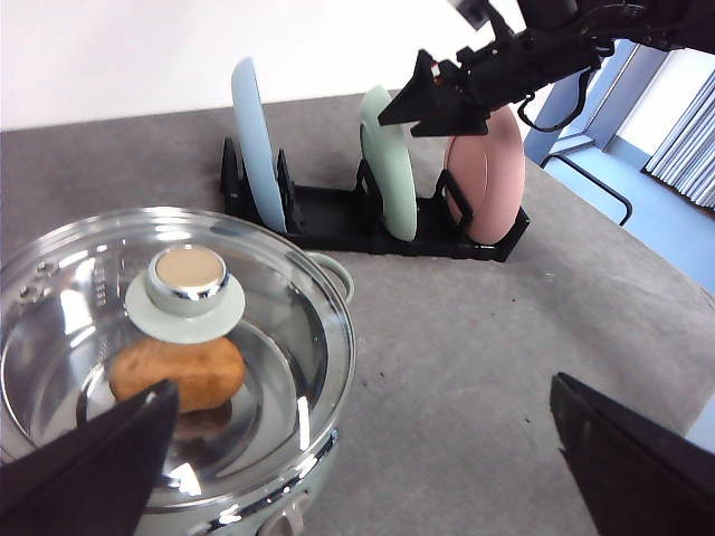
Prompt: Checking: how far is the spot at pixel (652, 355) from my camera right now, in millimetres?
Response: 695 mm

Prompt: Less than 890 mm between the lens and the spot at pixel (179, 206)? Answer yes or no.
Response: Yes

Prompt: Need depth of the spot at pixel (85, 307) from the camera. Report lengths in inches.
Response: 14.6 in

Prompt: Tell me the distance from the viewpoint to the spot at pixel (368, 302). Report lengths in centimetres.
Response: 61.0 cm

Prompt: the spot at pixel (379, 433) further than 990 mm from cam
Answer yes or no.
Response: No

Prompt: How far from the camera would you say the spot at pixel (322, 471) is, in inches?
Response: 13.4 in

